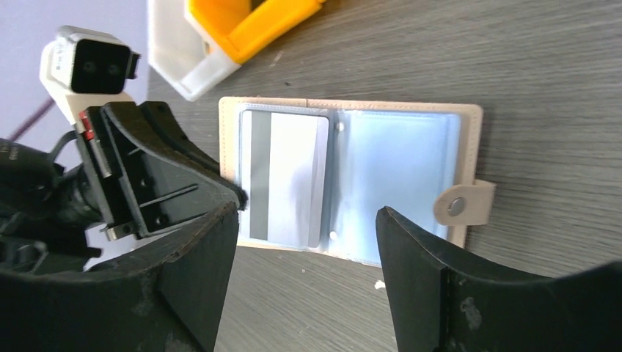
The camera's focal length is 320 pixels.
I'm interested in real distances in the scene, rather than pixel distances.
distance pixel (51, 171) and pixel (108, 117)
around 8 cm
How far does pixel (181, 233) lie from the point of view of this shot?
around 10 cm
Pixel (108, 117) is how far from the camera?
around 22 cm
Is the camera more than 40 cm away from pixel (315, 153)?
nope
